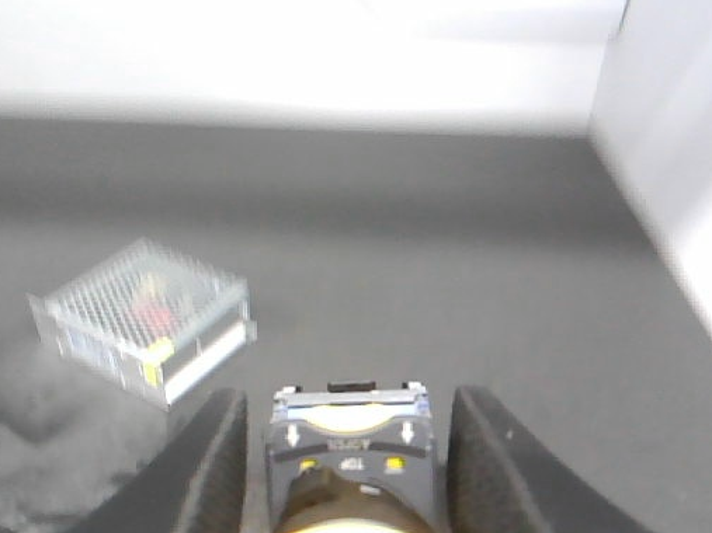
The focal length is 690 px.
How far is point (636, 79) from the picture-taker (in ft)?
2.465

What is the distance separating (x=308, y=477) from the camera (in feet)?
0.357

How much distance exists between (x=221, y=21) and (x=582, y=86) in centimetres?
45.5

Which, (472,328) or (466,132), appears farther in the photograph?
(466,132)

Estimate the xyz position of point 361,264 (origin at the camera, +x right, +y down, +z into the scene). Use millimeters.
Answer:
(5, -2, 634)

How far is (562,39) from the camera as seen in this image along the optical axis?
846mm

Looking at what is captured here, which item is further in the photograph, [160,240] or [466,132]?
[466,132]

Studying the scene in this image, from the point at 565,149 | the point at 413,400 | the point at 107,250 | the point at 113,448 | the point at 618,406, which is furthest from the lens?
the point at 565,149

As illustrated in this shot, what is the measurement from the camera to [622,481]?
1.404 feet

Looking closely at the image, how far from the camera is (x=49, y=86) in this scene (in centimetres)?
90.9

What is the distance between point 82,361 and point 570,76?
668 millimetres

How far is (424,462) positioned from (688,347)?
0.491 meters

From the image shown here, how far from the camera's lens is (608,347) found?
0.537 meters

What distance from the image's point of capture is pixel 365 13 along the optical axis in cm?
83.7

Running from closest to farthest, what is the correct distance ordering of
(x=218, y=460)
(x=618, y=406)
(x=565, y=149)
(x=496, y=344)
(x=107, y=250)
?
(x=218, y=460)
(x=618, y=406)
(x=496, y=344)
(x=107, y=250)
(x=565, y=149)

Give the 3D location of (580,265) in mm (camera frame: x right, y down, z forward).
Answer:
(204, -1, 635)

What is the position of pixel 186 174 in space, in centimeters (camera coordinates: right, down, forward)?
(-19.2, -10.4, 78.3)

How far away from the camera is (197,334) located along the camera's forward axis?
19.22 inches

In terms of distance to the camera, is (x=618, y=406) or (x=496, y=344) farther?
(x=496, y=344)

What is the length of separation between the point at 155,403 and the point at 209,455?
411mm

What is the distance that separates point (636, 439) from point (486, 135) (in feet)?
1.709

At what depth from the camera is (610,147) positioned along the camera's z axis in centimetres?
82.1

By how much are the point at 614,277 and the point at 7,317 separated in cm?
51.2
